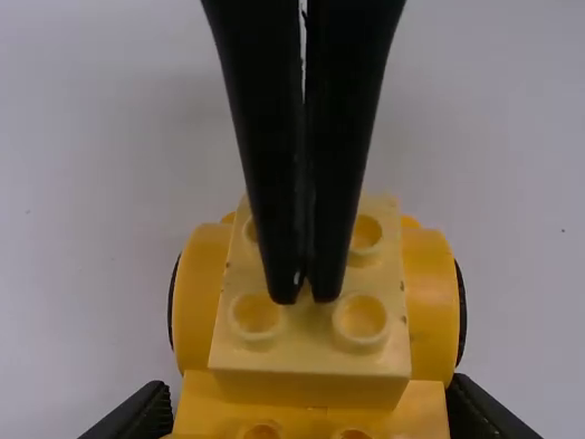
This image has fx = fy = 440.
### what depth is the paler yellow block at (310, 346) at
roughly 2.7 inches

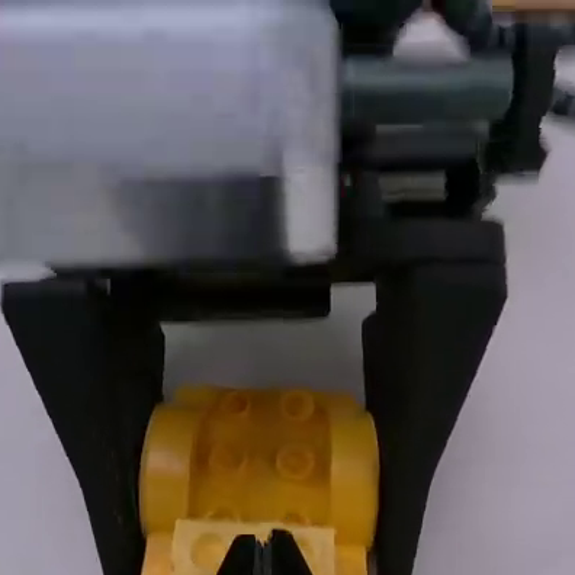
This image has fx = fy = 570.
### what depth is the pale block at (190, 559) at
roughly 4.4 inches

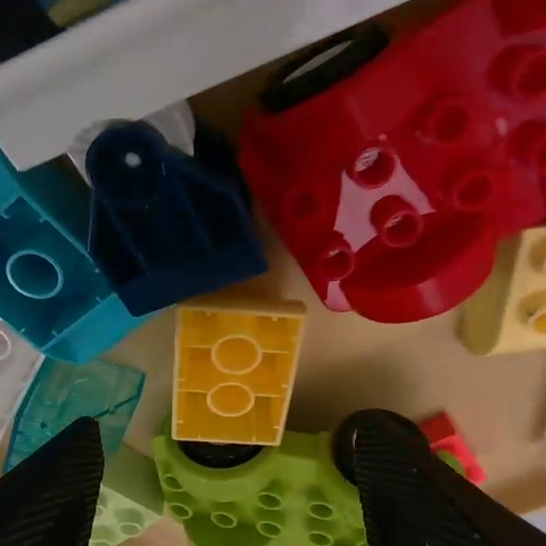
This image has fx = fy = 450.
### what depth is the pale yellow block at (537, 290) at
roughly 4.3 inches

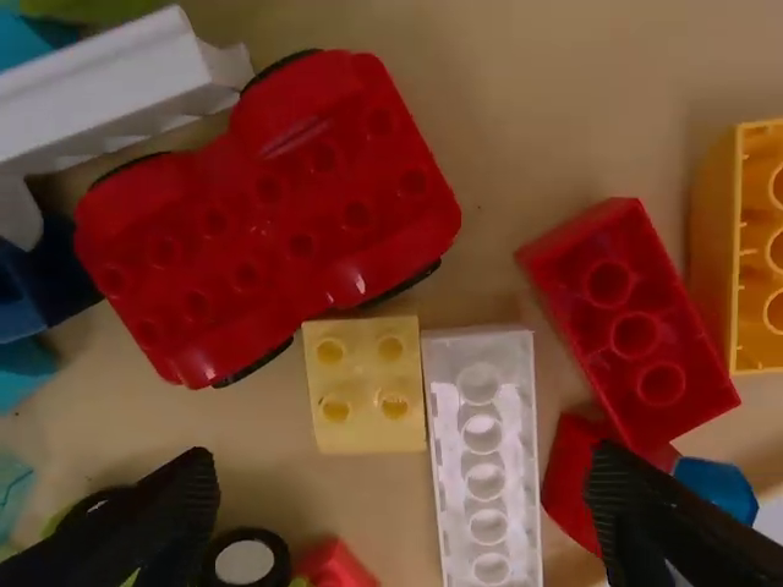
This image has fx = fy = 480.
### what depth is the squarish pale yellow block at (366, 385) at
roughly 5.2 inches

